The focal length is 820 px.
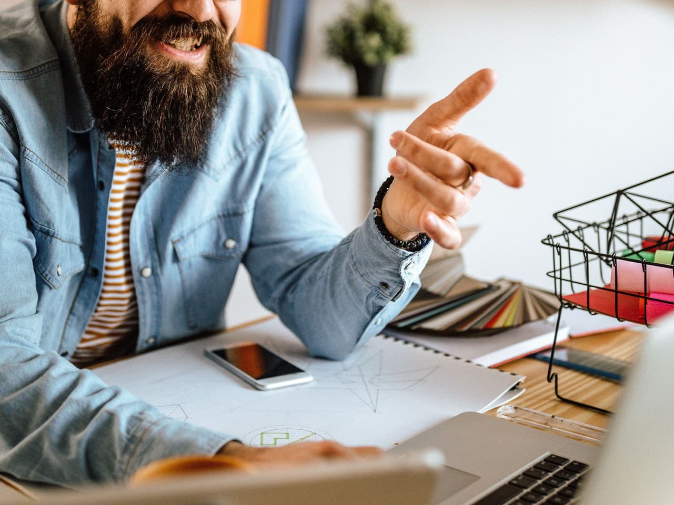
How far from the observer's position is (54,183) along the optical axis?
107 centimetres

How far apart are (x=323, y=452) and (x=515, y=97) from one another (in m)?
1.88

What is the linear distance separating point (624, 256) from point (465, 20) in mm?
1582

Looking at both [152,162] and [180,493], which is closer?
[180,493]

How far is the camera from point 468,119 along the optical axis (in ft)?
7.97

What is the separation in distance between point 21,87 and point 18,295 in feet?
0.98

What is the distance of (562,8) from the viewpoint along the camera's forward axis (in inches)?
88.0

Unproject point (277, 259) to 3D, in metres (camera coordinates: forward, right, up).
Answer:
(1.27, -0.09, -0.01)

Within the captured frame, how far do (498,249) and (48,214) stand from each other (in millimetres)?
1633

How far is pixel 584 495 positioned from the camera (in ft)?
1.52

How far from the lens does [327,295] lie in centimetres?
109

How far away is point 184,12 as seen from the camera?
114cm

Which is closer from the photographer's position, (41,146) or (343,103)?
(41,146)

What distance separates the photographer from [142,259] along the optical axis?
3.89 ft

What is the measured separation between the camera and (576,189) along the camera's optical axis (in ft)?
7.69

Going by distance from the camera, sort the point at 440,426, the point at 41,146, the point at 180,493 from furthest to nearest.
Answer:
the point at 41,146 > the point at 440,426 > the point at 180,493

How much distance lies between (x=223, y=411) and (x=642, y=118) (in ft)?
5.66

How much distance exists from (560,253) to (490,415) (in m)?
0.20

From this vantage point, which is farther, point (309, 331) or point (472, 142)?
point (309, 331)

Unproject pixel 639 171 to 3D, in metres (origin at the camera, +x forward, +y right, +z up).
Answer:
(2.25, 0.84, 0.22)

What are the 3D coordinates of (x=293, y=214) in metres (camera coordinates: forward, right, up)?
(1.31, -0.07, 0.06)

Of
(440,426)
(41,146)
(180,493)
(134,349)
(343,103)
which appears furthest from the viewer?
(343,103)

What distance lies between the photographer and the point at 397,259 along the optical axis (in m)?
1.02
